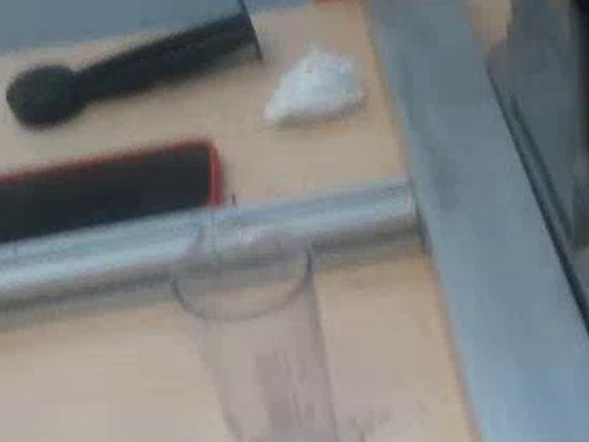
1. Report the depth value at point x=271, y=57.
78.2 centimeters.
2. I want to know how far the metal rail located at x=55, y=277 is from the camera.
60.6 centimeters.
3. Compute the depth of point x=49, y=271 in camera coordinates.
60.8 centimeters.
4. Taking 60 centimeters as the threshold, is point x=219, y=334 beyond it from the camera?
No.
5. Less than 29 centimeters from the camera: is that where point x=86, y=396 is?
No.
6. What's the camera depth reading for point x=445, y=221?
55.6 centimeters.
